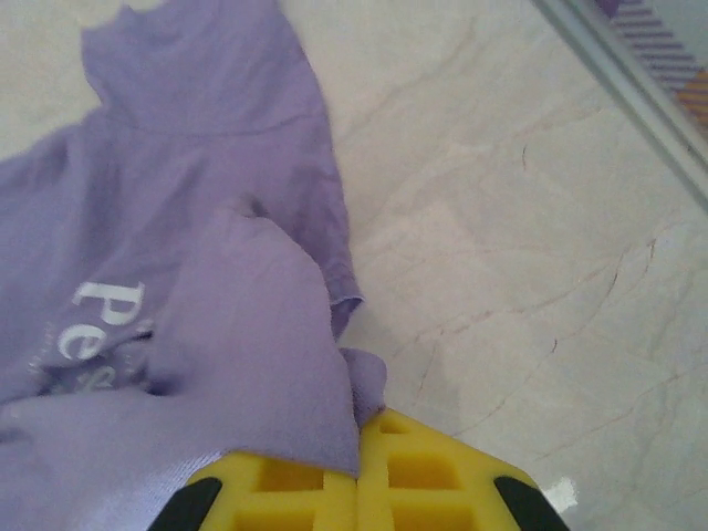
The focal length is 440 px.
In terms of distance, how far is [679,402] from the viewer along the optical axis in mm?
269

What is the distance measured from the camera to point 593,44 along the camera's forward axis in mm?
331

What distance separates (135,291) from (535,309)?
11.54 inches

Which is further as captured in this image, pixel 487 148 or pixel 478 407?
pixel 487 148

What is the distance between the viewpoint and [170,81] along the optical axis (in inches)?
14.86

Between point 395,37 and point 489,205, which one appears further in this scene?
point 395,37

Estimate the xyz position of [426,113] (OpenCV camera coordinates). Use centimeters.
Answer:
(6.0, -11.9, 33.6)

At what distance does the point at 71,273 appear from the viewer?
34.1 cm

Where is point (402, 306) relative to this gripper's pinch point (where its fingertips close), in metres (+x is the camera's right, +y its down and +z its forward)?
(0.036, -0.007, 0.216)

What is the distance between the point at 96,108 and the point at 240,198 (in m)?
0.174

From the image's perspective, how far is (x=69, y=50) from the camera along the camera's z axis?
0.408 m

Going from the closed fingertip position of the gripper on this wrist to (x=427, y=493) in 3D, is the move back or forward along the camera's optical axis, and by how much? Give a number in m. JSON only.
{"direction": "back", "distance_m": 0.034}

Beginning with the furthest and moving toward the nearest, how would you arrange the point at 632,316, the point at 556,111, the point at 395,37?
the point at 395,37, the point at 556,111, the point at 632,316

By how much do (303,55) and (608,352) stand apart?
32.1cm

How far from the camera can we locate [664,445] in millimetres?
266

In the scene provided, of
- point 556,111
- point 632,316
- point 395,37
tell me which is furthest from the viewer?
point 395,37

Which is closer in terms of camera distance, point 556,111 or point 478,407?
point 478,407

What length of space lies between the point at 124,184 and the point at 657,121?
41.5 centimetres

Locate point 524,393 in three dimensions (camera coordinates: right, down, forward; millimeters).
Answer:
(116, 83, 284)

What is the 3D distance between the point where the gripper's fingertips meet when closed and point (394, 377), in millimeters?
213

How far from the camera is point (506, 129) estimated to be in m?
0.323

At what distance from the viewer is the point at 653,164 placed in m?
0.301

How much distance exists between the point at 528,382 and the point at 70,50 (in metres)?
0.490

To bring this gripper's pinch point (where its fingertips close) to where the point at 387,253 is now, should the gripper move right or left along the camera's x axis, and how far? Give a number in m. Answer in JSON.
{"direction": "right", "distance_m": 0.027}

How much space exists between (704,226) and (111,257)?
430 millimetres

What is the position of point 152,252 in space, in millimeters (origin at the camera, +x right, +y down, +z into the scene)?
(-155, -11, 341)

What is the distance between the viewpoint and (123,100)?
380 millimetres
